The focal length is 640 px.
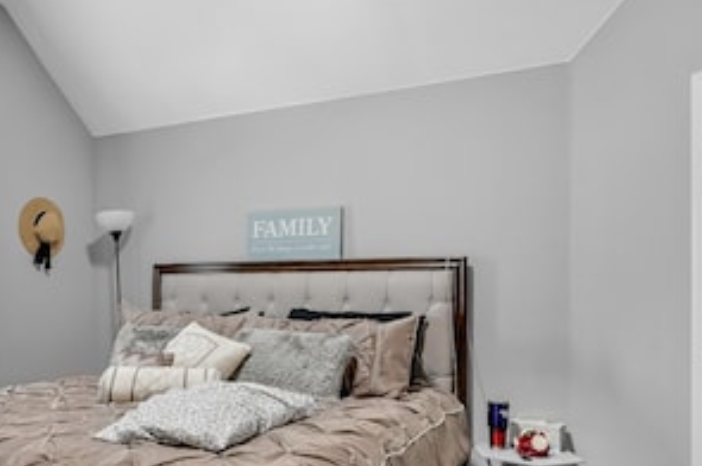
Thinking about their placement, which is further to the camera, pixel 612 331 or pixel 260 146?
pixel 260 146

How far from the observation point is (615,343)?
2.97 m

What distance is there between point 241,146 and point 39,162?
1270 millimetres

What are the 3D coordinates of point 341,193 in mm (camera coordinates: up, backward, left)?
(209, -3636, 83)

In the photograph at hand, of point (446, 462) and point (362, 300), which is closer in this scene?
point (446, 462)

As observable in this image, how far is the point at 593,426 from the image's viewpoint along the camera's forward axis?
3025mm

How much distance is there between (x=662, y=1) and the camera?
2904 millimetres

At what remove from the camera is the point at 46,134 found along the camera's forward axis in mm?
3849

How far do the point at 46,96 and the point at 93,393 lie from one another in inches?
84.2

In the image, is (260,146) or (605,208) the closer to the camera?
(605,208)

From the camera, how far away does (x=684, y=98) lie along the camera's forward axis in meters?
2.79

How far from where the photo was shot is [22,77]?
3.70 m

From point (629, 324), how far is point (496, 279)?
2.07ft

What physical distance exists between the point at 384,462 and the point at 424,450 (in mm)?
438

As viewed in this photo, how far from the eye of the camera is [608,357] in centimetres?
300

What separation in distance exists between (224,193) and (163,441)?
7.71ft

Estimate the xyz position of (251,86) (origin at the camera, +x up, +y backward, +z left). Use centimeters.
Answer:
(84, -376, 61)

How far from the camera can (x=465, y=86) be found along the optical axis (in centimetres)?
344

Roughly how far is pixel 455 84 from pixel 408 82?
245mm

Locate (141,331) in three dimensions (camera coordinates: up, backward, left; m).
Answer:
(-0.49, -3.04, 1.06)

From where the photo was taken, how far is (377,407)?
2.48m
